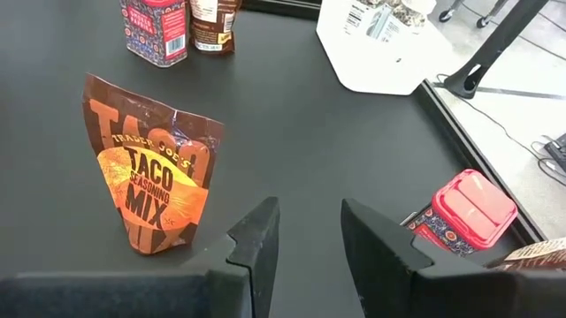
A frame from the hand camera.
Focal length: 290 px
camera range to the spot at x=386, y=117 (cm)	39
the orange taco-mix sachet at x=156, y=180 depth from viewpoint (cm)	18
the spot at x=172, y=80 distance to camera (cm)	34
depth reading for the spot at x=466, y=71 (cm)	220
the spot at x=530, y=102 camera depth (cm)	242
